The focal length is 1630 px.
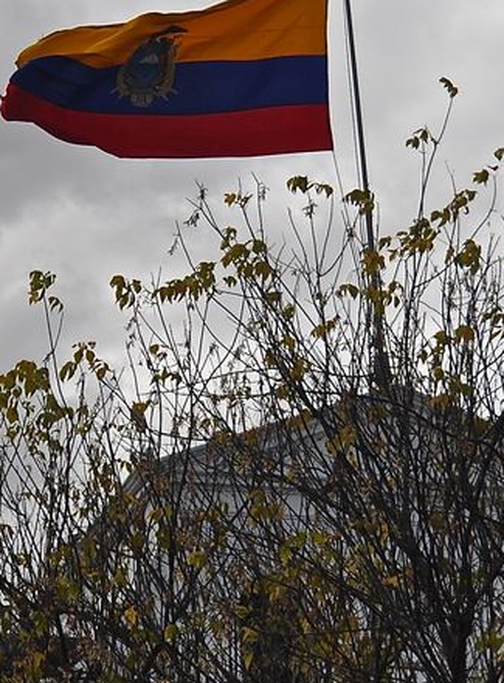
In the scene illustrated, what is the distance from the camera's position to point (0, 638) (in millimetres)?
11350

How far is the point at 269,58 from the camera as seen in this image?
14331mm

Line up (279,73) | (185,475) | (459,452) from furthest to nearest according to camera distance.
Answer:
(279,73)
(185,475)
(459,452)

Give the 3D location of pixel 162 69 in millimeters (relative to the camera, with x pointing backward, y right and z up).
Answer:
(-14581, -807, 2442)

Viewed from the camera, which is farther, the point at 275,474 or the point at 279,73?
the point at 279,73

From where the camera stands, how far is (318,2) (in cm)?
1441

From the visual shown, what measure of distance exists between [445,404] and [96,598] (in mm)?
3024

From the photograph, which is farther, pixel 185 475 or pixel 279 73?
pixel 279 73

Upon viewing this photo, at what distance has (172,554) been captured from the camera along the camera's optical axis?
1114 cm

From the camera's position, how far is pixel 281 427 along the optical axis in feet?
37.1

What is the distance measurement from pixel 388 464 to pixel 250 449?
3.83 ft

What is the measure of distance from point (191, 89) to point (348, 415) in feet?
16.2

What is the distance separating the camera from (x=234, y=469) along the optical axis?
457 inches

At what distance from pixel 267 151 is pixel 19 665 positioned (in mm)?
5138

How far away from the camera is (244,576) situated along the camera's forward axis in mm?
11149

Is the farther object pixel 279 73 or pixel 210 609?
pixel 279 73

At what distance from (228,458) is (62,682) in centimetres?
191

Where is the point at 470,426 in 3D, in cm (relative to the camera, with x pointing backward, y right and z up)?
(-996, 134, -52)

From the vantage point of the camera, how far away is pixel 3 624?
1098 cm

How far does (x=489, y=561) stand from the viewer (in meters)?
9.76

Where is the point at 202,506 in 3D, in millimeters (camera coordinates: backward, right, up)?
(-11878, -361, -1204)

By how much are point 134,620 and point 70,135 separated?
5.15 m

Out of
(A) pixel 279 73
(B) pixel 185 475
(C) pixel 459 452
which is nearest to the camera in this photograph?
(C) pixel 459 452
